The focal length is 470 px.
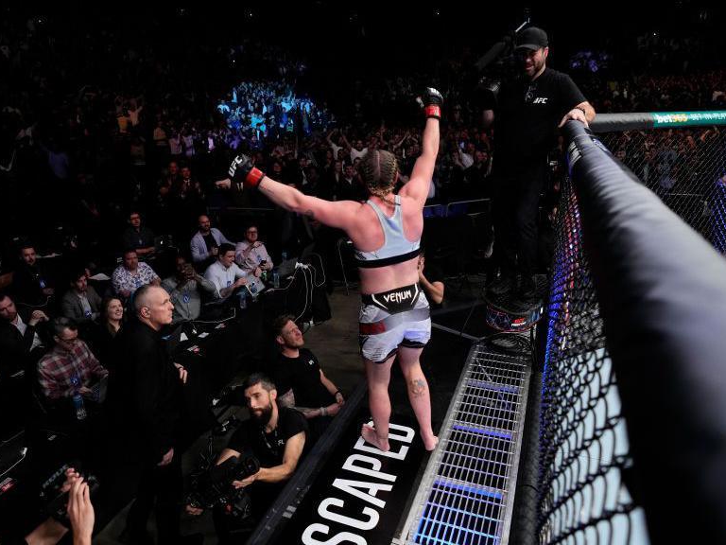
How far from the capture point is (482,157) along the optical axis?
12.9 m

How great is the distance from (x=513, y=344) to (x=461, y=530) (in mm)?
1872

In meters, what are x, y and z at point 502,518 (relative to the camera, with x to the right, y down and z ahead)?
(0.70, 1.25, 2.47)

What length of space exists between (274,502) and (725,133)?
506 centimetres

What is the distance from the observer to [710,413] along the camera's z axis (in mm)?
294

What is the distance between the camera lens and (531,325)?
3.87 metres

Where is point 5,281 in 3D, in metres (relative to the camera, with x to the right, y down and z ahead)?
(-5.27, 0.13, 6.58)

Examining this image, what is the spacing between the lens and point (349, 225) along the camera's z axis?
2793 millimetres

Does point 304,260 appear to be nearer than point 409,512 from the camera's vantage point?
No

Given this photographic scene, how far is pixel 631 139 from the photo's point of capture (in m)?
9.02

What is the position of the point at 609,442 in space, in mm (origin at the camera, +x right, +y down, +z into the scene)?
(1246, 866, 2517)

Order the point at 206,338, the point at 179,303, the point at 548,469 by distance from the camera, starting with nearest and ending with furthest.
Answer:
the point at 548,469
the point at 206,338
the point at 179,303

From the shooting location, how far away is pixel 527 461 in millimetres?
2666

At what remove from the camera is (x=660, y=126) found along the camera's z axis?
308cm

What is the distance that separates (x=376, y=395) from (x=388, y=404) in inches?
4.8

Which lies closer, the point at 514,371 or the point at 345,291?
the point at 514,371

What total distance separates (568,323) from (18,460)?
4118 mm

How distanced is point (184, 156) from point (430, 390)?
419 inches

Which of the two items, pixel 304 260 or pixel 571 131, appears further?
pixel 304 260

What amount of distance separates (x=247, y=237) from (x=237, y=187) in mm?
3047

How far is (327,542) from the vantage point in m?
2.57

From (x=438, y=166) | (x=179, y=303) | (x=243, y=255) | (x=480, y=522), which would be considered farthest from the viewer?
(x=438, y=166)

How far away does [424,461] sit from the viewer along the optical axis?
298 centimetres
